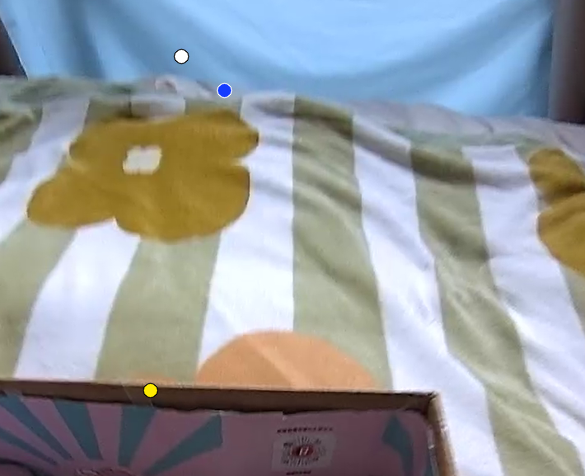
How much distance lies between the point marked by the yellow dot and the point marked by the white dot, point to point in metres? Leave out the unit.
0.889
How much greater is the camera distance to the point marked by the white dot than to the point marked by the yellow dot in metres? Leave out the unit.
0.755
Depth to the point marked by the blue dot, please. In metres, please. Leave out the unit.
0.735
